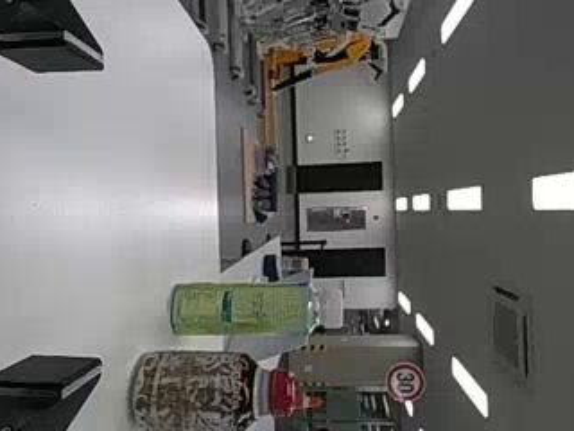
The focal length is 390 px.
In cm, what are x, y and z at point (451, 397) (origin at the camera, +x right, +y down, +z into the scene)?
(258.3, 287.2, 605.1)

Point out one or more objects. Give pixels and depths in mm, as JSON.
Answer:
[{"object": "round sign", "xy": [406, 381], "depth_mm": 4636}]

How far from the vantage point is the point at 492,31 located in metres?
4.247

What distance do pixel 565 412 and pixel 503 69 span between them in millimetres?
3229

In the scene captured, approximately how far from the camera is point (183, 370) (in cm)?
32.7

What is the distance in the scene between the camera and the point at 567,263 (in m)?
2.922

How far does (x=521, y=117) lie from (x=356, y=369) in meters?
6.145

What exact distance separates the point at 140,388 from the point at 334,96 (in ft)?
38.143

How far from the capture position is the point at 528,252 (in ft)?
11.599

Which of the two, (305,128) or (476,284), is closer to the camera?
(476,284)

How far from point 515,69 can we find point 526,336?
2565 mm

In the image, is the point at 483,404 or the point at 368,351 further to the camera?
the point at 368,351

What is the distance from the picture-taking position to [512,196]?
12.613ft

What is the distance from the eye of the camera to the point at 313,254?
11391 millimetres

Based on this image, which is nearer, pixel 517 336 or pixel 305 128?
pixel 517 336

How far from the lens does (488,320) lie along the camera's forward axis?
176.39 inches

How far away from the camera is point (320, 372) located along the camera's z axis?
8.160 metres

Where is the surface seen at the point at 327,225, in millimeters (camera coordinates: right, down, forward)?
(1178, 289, 11339)
